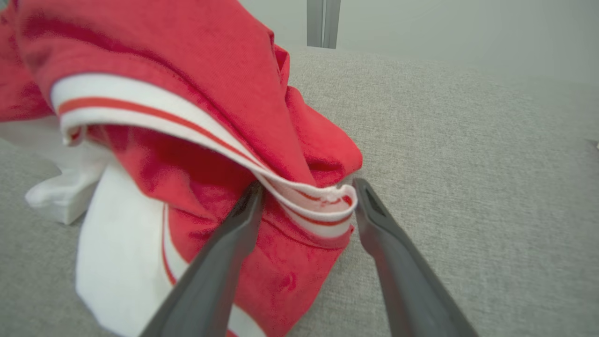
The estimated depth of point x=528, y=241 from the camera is 12.4cm.
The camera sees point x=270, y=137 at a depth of 9.7cm.
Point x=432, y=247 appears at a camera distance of 12.2cm.
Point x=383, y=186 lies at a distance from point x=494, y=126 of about 12.2cm.
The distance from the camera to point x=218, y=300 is 6.3cm.
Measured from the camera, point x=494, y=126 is 18.5cm away.
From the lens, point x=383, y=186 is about 14.6cm away.
